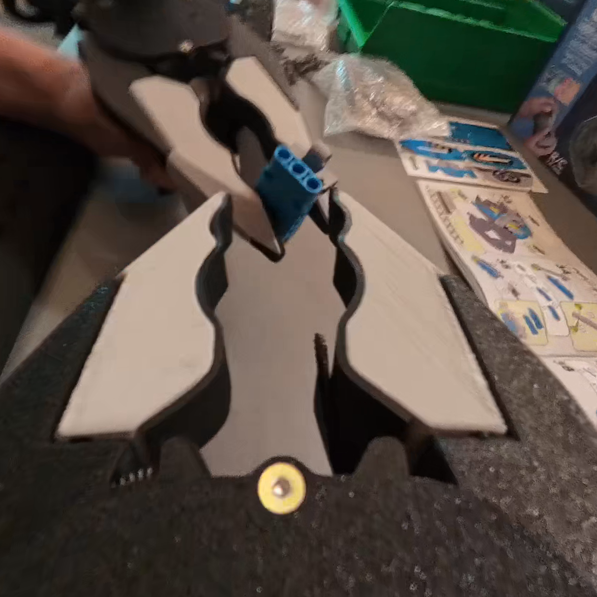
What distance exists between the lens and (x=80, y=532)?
52 mm

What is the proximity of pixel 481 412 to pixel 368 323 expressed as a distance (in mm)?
25

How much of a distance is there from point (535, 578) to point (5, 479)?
0.069 meters

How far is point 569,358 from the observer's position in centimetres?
29.9

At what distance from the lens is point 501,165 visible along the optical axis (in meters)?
0.438

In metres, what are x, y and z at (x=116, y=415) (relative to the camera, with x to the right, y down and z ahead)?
(-0.030, 0.018, 0.067)

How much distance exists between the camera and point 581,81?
39.7 centimetres

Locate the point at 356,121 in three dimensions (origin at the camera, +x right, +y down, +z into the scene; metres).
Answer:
(0.057, -0.179, 0.371)

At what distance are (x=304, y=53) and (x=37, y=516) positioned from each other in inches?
21.98

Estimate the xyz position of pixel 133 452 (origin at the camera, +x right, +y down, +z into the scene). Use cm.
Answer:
(-2.6, 2.3, 6.6)

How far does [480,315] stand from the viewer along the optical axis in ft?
0.282

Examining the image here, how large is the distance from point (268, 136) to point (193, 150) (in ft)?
0.129

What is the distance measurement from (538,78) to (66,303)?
0.538 m

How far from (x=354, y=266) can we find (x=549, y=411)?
47mm

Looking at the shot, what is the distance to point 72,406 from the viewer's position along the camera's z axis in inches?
2.69

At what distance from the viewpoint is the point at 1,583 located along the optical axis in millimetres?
48

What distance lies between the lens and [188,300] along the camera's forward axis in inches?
3.44

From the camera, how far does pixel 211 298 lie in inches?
3.96
